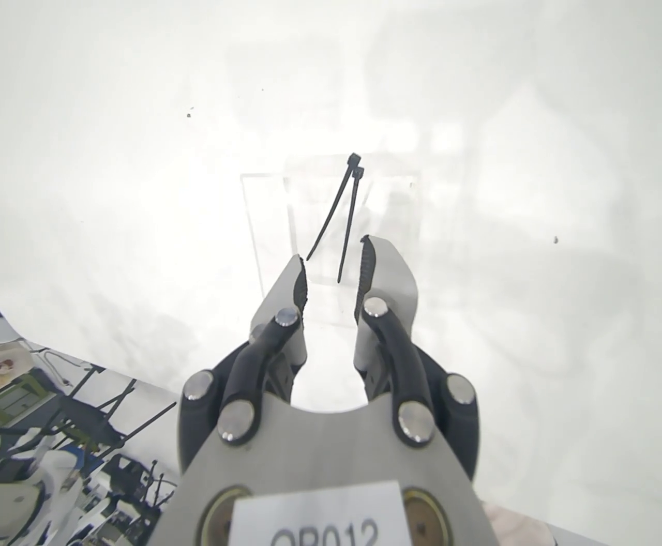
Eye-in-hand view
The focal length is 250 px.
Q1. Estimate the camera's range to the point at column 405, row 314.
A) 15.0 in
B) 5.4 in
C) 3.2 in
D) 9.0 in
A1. C

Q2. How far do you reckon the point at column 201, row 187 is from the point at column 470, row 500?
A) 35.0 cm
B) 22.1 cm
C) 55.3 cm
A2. B

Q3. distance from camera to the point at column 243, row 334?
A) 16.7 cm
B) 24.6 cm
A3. B

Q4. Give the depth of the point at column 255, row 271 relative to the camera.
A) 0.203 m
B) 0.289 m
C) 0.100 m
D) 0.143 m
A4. A

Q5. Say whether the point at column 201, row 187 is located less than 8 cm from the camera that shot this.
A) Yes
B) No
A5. B

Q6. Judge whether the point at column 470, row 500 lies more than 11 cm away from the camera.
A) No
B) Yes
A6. A

